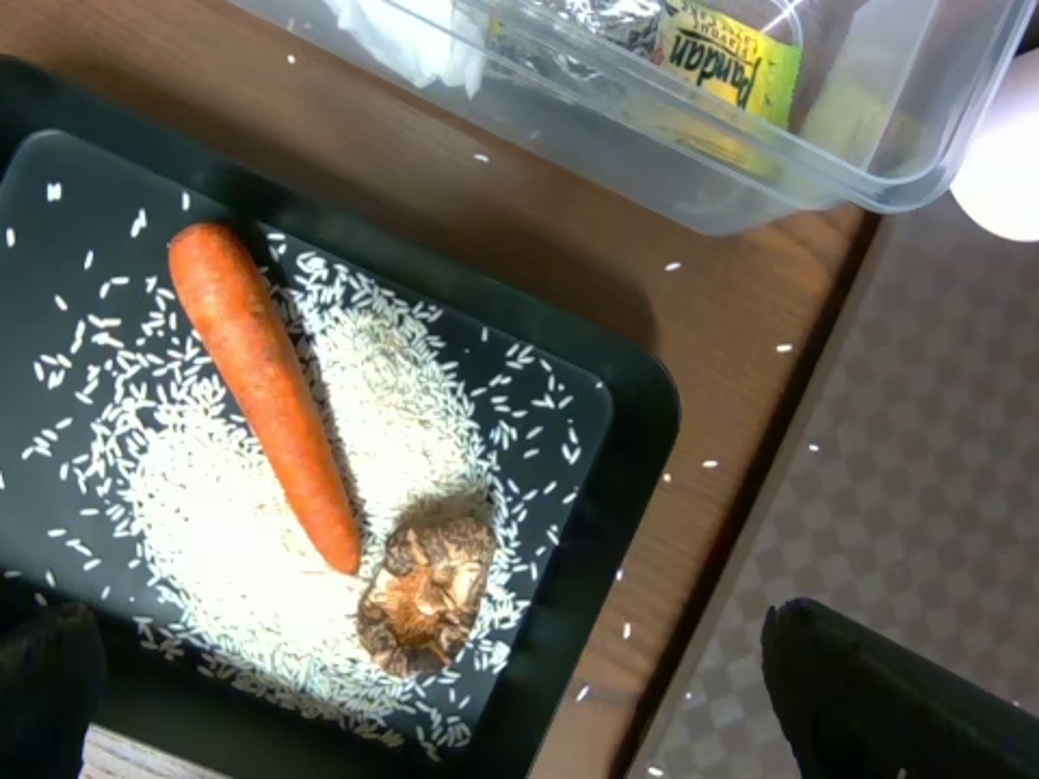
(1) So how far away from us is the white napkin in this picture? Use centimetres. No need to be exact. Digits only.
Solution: 24
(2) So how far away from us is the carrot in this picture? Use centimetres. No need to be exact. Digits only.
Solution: 24
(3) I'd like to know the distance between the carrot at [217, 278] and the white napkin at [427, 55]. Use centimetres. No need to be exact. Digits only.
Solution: 11
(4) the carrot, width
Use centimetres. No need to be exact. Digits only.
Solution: 2
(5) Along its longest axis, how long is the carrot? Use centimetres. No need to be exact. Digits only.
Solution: 13
